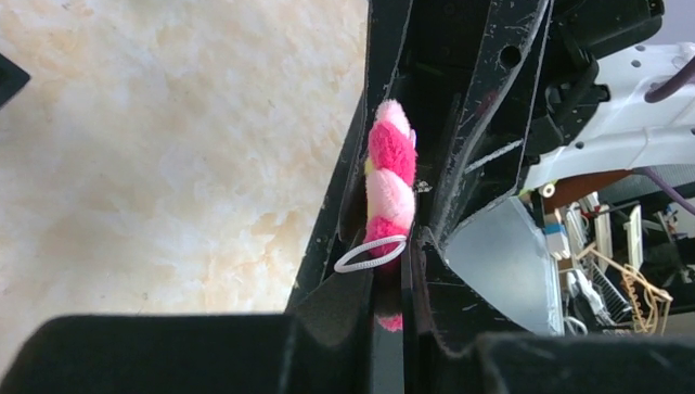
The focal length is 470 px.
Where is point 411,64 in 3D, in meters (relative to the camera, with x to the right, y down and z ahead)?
(0.027, -0.055, 0.192)

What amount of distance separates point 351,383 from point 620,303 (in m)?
3.485

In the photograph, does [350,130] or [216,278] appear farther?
[350,130]

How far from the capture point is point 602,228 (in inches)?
127.07

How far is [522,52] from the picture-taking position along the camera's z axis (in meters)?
0.165

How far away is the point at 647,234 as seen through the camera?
12.837ft

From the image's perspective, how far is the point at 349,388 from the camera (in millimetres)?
78

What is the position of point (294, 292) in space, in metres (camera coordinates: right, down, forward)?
(-0.037, 0.068, 0.346)

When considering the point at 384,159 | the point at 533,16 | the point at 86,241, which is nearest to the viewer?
the point at 384,159

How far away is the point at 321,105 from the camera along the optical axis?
45.4 cm

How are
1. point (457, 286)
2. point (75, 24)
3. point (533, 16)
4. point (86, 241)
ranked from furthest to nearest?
1. point (75, 24)
2. point (86, 241)
3. point (533, 16)
4. point (457, 286)

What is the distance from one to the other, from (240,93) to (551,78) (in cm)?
22.9

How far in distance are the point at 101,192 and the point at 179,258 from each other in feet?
0.187

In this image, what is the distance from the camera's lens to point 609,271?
315.7cm

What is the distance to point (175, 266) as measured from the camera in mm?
288

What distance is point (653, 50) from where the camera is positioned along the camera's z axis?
31.8 centimetres

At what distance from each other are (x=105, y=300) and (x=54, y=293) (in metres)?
0.023

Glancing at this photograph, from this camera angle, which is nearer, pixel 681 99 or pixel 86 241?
pixel 86 241

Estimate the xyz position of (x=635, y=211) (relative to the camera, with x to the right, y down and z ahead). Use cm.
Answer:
(198.2, 10.1, 302.2)

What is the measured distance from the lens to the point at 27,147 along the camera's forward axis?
0.801 ft

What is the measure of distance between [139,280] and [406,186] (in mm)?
199

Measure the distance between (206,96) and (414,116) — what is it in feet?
0.641

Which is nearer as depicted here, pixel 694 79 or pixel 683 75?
pixel 683 75
